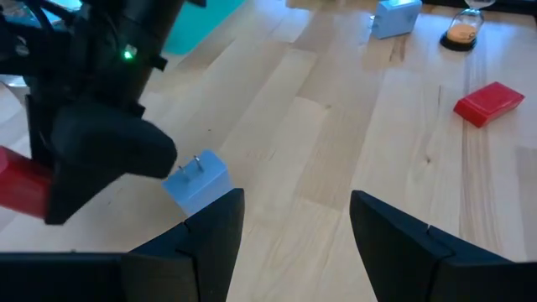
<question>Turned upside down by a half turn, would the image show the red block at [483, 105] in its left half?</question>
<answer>yes</answer>
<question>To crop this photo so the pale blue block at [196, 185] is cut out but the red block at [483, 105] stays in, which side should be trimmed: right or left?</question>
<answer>left</answer>
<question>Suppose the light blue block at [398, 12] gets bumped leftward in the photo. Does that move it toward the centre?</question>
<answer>yes</answer>
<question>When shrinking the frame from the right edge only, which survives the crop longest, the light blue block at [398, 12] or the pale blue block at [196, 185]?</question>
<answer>the pale blue block</answer>
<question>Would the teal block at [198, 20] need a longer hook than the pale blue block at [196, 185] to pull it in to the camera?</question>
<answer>yes</answer>
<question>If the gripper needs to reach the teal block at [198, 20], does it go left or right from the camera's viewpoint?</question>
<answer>left</answer>
